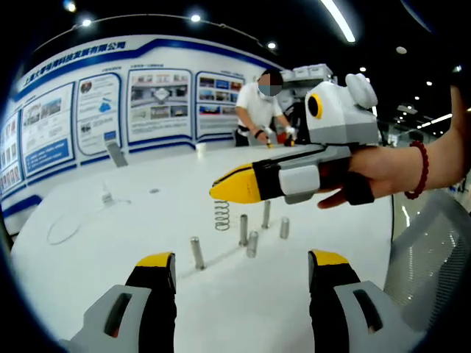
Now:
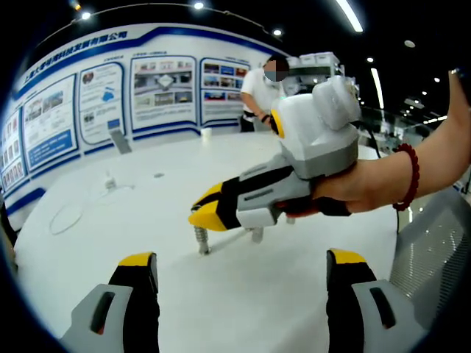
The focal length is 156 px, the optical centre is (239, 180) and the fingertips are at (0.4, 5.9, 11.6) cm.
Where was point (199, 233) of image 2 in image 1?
[194, 248]
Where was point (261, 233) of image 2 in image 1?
[255, 249]
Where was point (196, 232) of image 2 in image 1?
[192, 247]
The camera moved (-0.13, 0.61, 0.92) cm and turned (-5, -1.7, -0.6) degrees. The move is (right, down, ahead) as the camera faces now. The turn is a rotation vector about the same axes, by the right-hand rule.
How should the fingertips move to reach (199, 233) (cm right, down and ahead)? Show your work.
In image 1: (194, 248)
Lens distortion: small
Without the rotation = (194, 248) rotated by (5, 1.7, 0.6) degrees = (200, 231)
Shift in y = 231 − 233 = -2 px, too small to triangulate
Estimated depth ≈ 18.1 cm
Right of the camera ≈ -4.9 cm
Down from the camera ≈ 6.6 cm
Offset = (right, down, depth) − fingertips = (-4.9, 6.6, 18.1) − (0.4, 5.9, 11.6) = (-5.3, 0.7, 6.5) cm
If I closed now, would that point be between the fingertips? no
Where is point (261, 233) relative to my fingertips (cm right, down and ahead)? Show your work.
In image 1: (255, 249)
Lens distortion: small
Without the rotation = (255, 249) rotated by (5, 1.7, 0.6) degrees = (258, 234)
Shift in x = 258 − 261 = -3 px, too small to triangulate
Estimated depth ≈ 23.5 cm
Right of the camera ≈ 3.6 cm
Down from the camera ≈ 8.5 cm
Offset = (right, down, depth) − fingertips = (3.6, 8.5, 23.5) − (0.4, 5.9, 11.6) = (3.2, 2.6, 11.9) cm
If I closed now, would that point be between the fingertips? no
